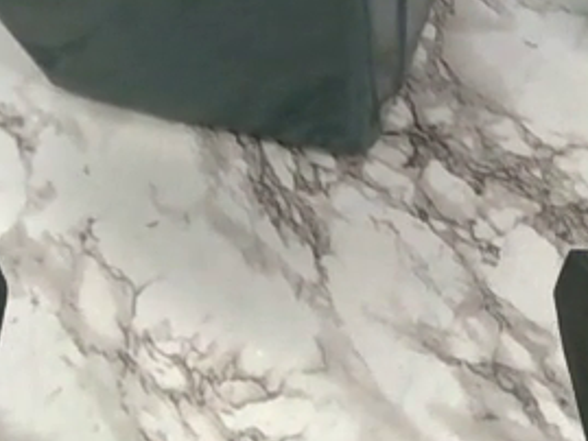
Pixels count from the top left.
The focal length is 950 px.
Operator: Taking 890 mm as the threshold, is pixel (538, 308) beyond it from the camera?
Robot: No.
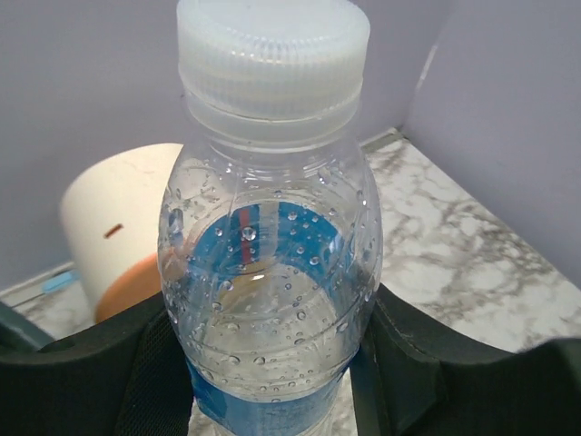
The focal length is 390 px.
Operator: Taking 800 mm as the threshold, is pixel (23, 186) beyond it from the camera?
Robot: No.
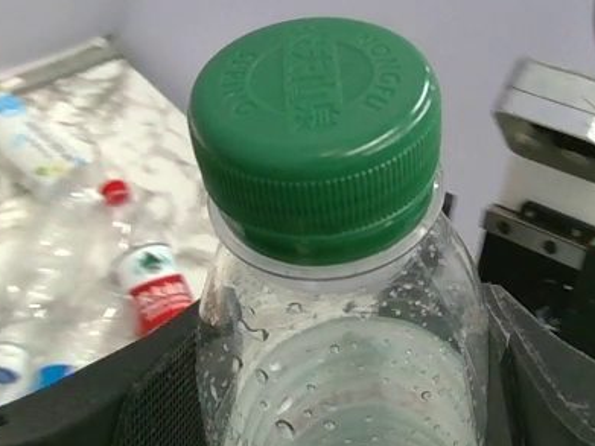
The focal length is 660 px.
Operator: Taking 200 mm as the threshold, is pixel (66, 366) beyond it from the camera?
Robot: Yes.
